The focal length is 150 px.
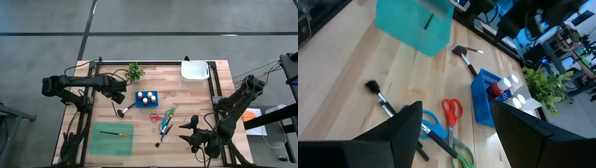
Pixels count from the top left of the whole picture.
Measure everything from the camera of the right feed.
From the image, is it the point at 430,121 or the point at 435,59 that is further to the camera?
the point at 435,59

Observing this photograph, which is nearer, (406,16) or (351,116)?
(351,116)

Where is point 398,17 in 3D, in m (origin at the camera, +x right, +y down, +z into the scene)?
(-0.106, -0.145, 0.337)

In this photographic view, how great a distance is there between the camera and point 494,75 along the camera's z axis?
444 millimetres

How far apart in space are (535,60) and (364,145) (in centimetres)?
389.8

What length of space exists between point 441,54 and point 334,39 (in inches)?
10.15

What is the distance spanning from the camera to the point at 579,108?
12.833 ft

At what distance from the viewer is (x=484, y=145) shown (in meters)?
0.356

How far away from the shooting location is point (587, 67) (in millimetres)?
2764

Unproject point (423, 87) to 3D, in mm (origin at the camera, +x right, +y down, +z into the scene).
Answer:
(-53, 9, 347)

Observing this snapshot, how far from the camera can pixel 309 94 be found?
220mm

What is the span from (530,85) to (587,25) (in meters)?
3.947

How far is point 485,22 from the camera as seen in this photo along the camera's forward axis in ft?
2.527

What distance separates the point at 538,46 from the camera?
3.364 meters

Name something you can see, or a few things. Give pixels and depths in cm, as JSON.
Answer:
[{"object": "scissors", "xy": [451, 110], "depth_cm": 34.6}]

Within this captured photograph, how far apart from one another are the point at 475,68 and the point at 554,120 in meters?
3.010

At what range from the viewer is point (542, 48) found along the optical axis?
3289 mm

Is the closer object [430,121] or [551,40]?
[430,121]
